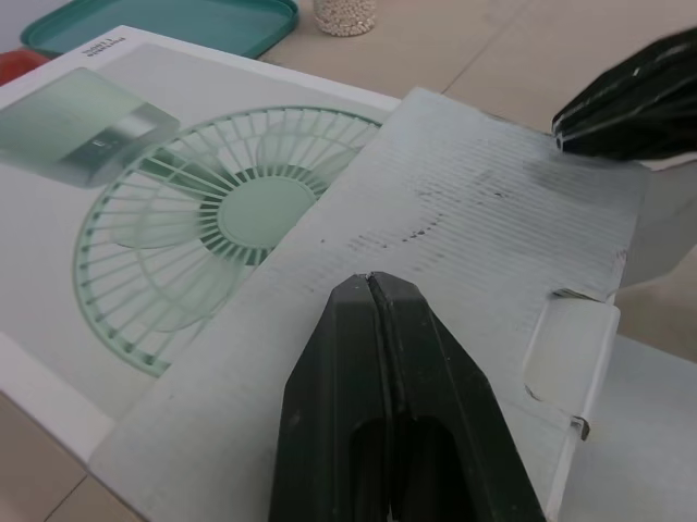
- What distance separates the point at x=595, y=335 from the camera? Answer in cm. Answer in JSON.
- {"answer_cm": 9.8}
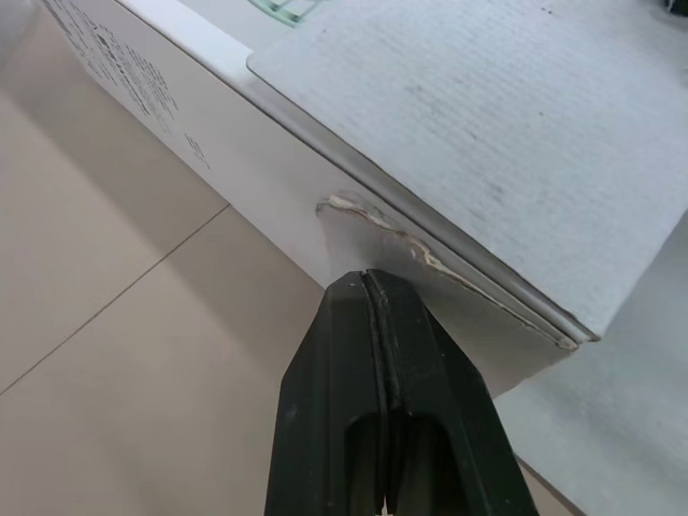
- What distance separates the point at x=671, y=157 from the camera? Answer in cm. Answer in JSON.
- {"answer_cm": 7.7}
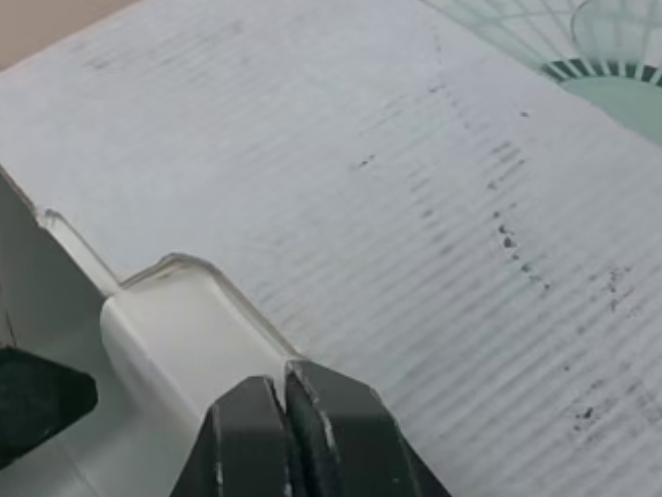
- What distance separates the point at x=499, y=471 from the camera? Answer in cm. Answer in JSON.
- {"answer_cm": 9.9}
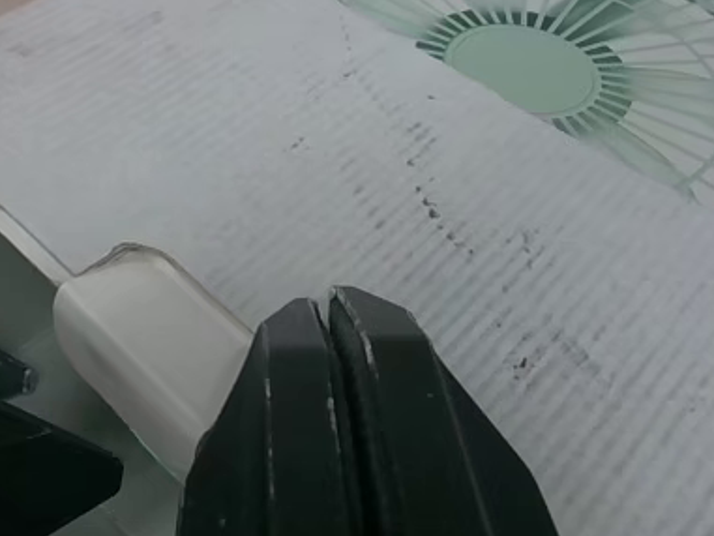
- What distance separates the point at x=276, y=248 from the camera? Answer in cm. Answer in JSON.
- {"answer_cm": 11.0}
